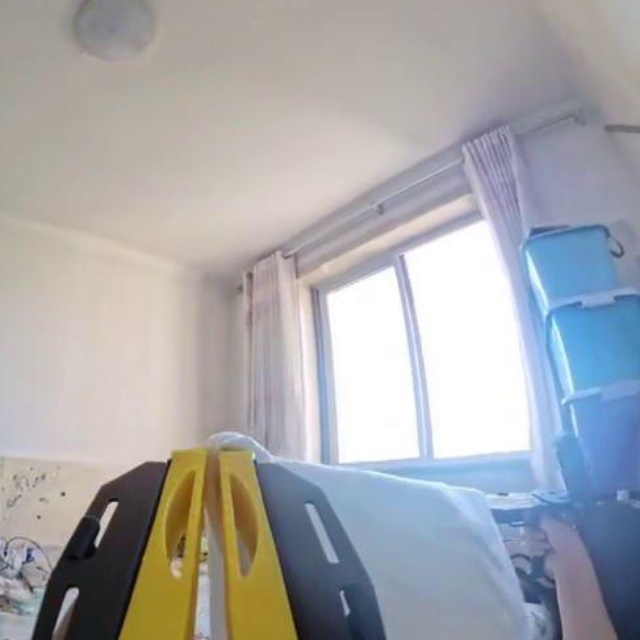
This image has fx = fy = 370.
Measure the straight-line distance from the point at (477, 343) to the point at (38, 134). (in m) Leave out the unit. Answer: 2.87
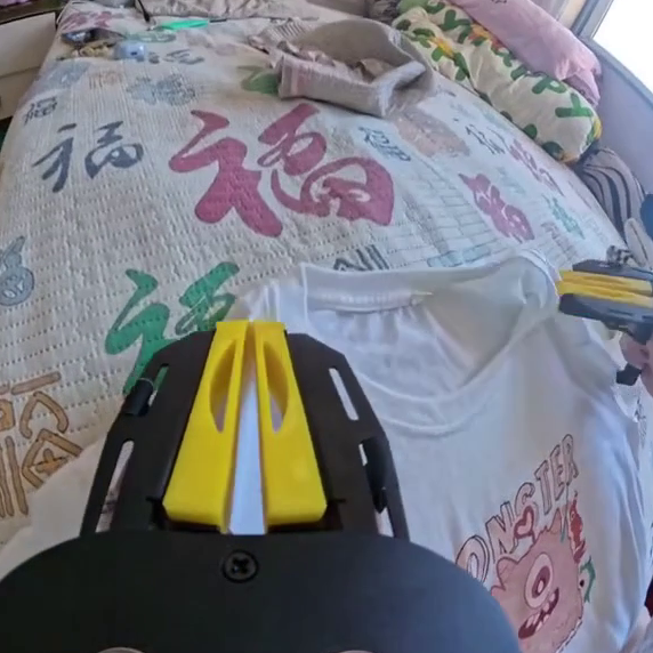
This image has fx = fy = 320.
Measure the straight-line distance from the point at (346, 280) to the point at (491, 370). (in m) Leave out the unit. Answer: 0.14
